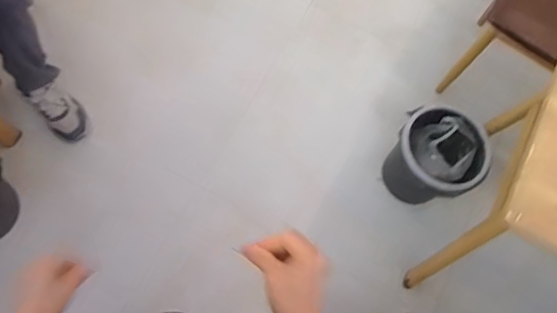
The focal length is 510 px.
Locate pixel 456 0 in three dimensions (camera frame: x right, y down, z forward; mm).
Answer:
(683, -601, 1971)

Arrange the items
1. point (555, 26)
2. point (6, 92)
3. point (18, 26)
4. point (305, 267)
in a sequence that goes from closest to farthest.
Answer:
point (305, 267), point (18, 26), point (555, 26), point (6, 92)

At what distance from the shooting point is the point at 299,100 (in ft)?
5.85

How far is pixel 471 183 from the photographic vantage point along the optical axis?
1442mm

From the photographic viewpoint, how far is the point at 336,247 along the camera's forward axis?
64.52 inches

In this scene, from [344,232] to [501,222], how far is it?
582mm

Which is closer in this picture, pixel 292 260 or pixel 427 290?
pixel 292 260

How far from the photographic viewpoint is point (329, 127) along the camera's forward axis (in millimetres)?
1769

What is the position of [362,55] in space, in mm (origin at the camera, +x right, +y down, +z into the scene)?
(299, -363, 1834)

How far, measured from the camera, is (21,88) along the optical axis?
1.46 meters

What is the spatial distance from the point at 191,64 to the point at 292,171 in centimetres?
53.4

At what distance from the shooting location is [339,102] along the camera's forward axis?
1.79 metres

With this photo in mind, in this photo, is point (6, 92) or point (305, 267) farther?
point (6, 92)

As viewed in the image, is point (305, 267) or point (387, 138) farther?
point (387, 138)

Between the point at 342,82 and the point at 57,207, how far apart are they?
102.9cm

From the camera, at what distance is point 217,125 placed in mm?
1724

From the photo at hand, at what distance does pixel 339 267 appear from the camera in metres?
1.62

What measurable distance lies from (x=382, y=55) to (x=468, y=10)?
43.6 centimetres

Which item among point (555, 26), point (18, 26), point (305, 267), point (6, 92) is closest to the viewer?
point (305, 267)

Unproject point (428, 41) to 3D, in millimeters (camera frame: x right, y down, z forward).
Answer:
(543, -416, 1848)

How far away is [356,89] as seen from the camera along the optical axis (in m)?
1.81

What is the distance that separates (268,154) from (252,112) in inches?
6.40

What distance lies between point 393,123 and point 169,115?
0.77 metres
